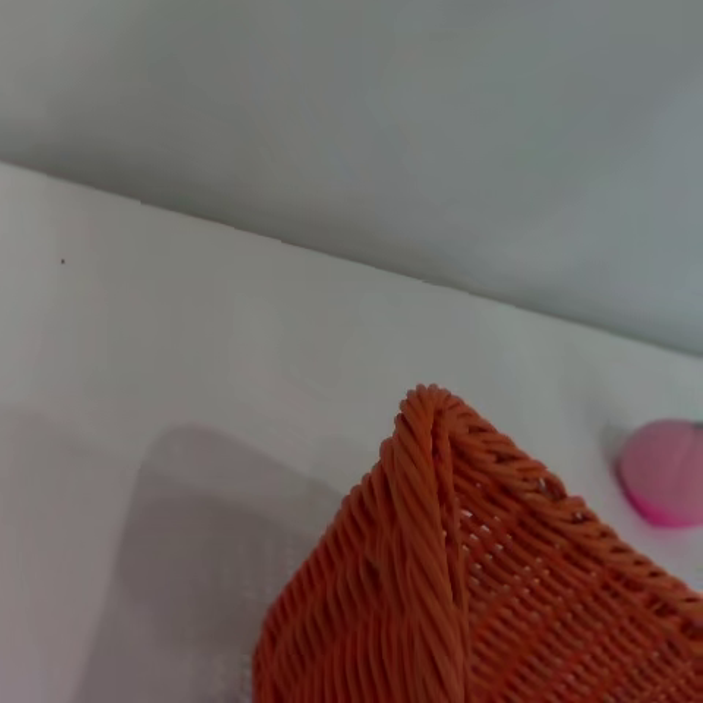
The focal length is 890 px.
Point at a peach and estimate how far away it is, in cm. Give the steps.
Position in the image: (662, 470)
Opposite edges: (658, 421), (658, 526)
Size in the image = 526 − 421 = 105 px
Real size ≈ 5.4 cm
Depth = focal length × real size / size in the image = 890 × 5.4 / 105 = 45.8 cm
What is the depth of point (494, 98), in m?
0.419
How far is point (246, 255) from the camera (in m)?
0.444
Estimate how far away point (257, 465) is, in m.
0.362
